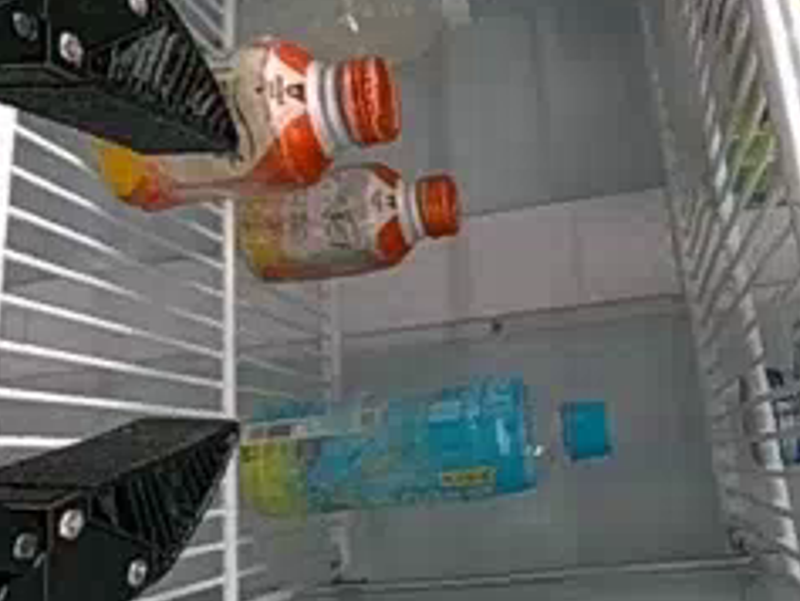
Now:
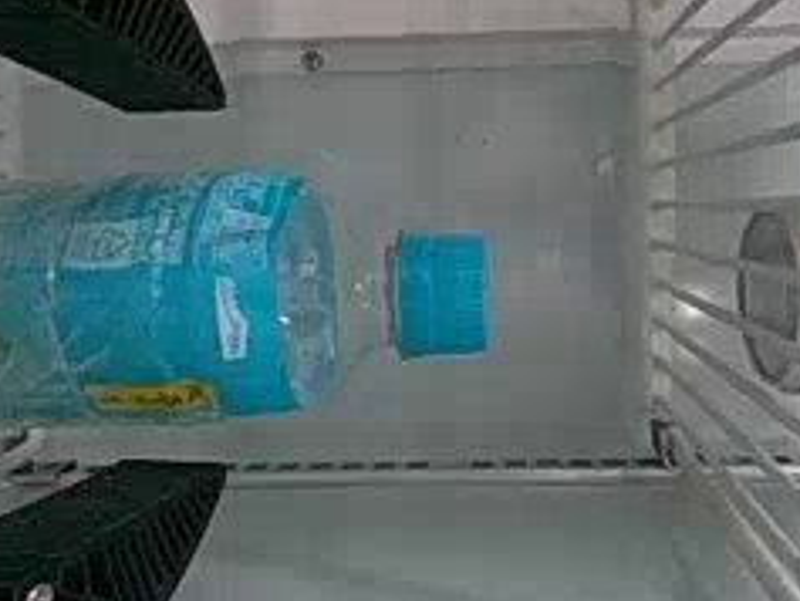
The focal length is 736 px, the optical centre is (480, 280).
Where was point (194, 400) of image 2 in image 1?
[484, 477]
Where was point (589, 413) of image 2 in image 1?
[691, 534]
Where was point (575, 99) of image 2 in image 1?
[654, 334]
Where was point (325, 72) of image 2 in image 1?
[505, 332]
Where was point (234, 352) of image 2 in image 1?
[504, 451]
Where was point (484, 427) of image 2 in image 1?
[622, 547]
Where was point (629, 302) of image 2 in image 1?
[707, 456]
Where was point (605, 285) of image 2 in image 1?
[690, 446]
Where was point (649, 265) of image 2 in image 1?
[714, 429]
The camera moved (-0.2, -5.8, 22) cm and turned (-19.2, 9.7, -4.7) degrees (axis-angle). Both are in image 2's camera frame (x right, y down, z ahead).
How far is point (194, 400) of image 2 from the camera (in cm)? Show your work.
Same point in image 1: (484, 477)
Lens distortion: small
Corrected for the turn = (484, 477) rotated by (19.2, -9.7, 4.7) degrees = (353, 221)
Disparity in y = 221 − 400 = -179 px
Pixels from centre = 221 − 280 = -59 px
Depth = (focal length × move down − pixels from centre × move ahead) / disparity = (736 × (-5.8) − (-59) × 22) / (-179) = (-4268.8 − (-1298)) / (-179) = -2970.8 / (-179) = 16.6 cm
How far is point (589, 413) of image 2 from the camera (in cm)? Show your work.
Same point in image 1: (691, 534)
Lens distortion: small
Corrected for the turn = (691, 534) rotated by (19.2, -9.7, 4.7) degrees = (543, 284)
Disparity in y = 284 − 413 = -129 px
Pixels from centre = 284 − 280 = 4 px
Depth = (focal length × move down − pixels from centre × move ahead) / disparity = (736 × (-5.8) − 4 × 22) / (-129) = (-4268.8 − 88) / (-129) = -4356.8 / (-129) = 33.8 cm
